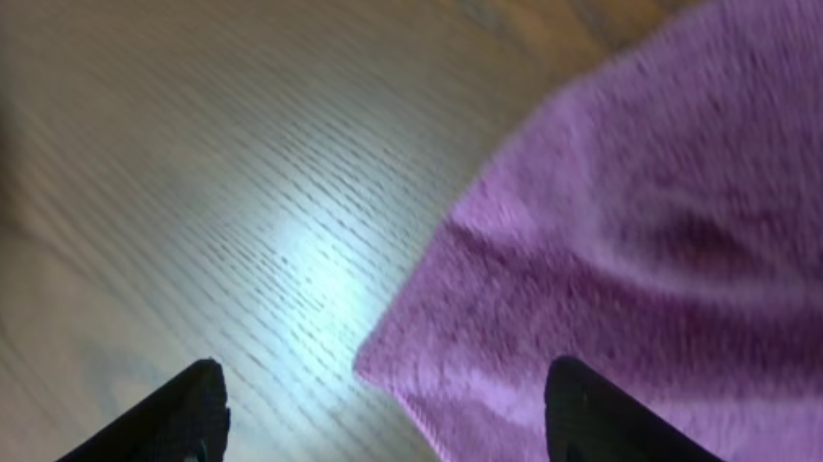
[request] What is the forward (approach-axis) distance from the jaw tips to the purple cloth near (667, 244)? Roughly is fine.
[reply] 6 cm
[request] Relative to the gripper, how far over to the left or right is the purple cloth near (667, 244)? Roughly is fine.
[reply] 8 cm to the right
